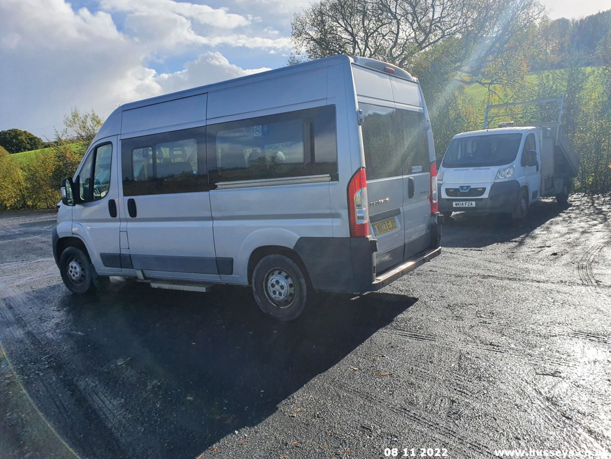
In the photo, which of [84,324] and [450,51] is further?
[450,51]

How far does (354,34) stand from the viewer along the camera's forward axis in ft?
89.8

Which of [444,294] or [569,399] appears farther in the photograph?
[444,294]

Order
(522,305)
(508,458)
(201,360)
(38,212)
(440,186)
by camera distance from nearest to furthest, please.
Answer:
(508,458) → (201,360) → (522,305) → (440,186) → (38,212)

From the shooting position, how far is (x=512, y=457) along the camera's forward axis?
2.74m

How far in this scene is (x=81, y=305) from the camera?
6.78m

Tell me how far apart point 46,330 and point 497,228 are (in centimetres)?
893

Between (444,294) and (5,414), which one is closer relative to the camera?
(5,414)

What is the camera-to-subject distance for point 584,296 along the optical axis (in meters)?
5.45

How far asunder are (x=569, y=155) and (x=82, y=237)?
1308 centimetres

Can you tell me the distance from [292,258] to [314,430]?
7.42 ft

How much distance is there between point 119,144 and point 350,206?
3675mm

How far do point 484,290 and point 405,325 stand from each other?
5.43 ft

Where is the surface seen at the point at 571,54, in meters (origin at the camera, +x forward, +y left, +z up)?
(16.31, -9.38, 6.15)

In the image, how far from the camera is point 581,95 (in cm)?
1562

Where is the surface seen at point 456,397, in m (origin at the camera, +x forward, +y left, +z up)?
(3.44, -1.13, -1.24)

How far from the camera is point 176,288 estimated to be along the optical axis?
6.13 meters

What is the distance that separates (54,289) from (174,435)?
571 cm

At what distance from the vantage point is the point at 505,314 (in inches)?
200

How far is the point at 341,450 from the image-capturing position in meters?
2.92

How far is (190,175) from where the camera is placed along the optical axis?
5.72 meters

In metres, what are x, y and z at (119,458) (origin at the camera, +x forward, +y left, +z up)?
(3.03, 1.22, -1.50)

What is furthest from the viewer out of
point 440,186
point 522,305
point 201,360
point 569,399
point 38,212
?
point 38,212
